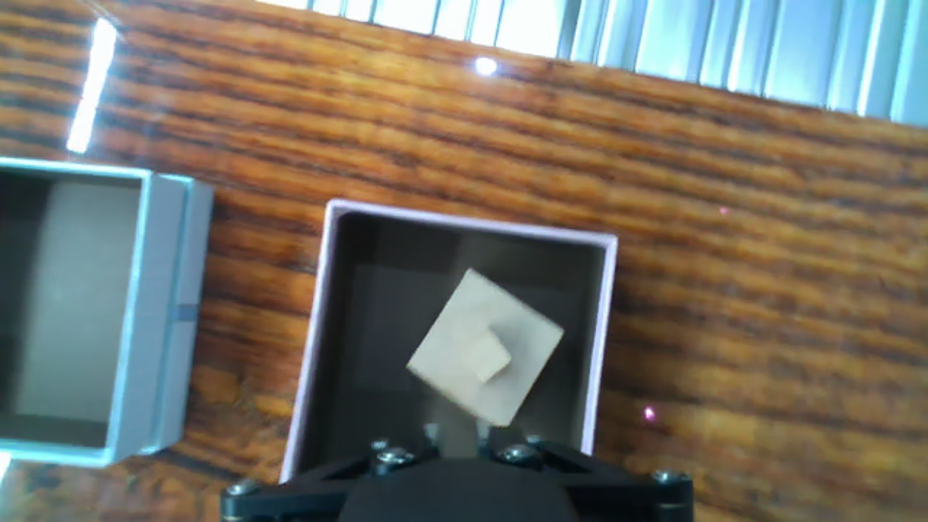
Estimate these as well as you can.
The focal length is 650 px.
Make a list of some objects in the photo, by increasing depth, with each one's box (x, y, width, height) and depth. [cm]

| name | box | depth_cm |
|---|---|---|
| beige wooden block | [461, 328, 51, 55] | 31.6 |
| beige wooden block | [407, 270, 157, 156] | 32.8 |
| pink open box | [281, 200, 337, 281] | 39.4 |
| light blue open box | [0, 158, 212, 309] | 39.9 |

